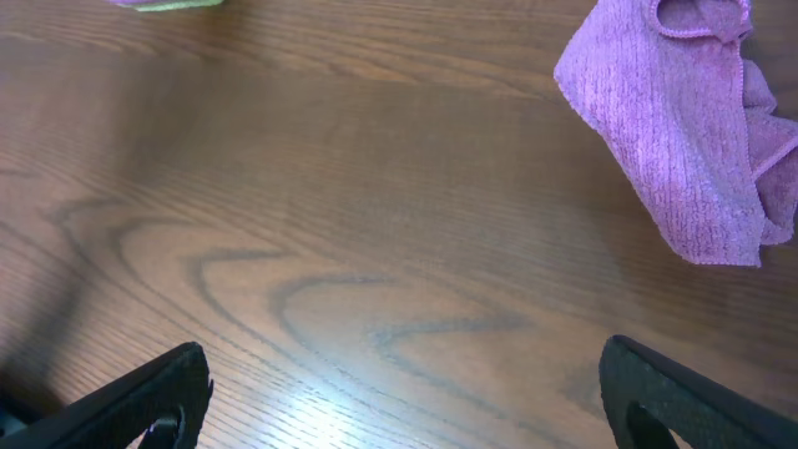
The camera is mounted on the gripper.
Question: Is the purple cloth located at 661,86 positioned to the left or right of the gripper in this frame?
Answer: Right

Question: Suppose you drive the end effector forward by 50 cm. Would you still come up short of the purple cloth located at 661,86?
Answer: No

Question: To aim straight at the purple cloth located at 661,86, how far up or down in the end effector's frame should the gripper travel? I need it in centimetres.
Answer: Up: 4.5 cm

